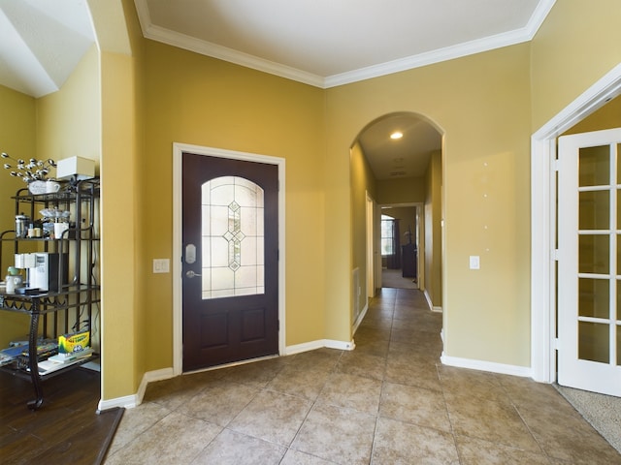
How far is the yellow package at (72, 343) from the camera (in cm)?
217.0
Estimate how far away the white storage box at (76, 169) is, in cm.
213.7
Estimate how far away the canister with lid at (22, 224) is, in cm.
231.6
